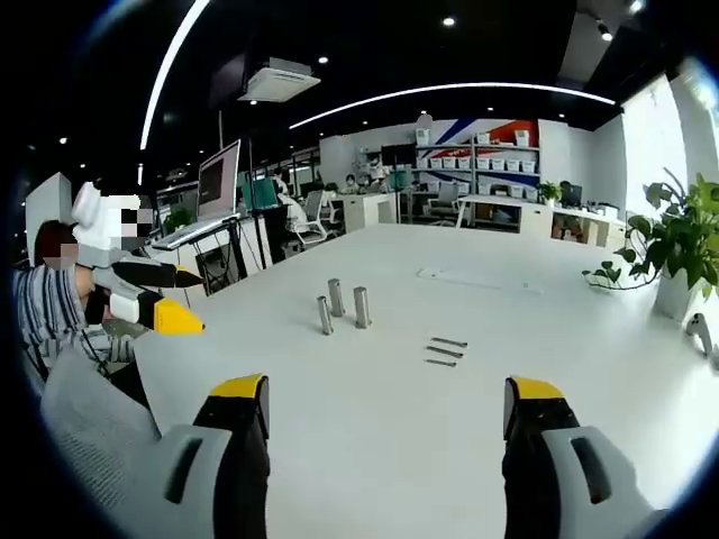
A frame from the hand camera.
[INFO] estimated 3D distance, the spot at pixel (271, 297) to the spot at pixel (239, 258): 48.0 centimeters
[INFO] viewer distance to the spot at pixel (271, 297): 49.6 centimeters
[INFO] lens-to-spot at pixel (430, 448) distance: 17.3 centimeters
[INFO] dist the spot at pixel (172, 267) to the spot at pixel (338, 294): 26.9 centimeters
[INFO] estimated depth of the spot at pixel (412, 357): 30.0 centimeters
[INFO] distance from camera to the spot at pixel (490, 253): 67.9 centimeters
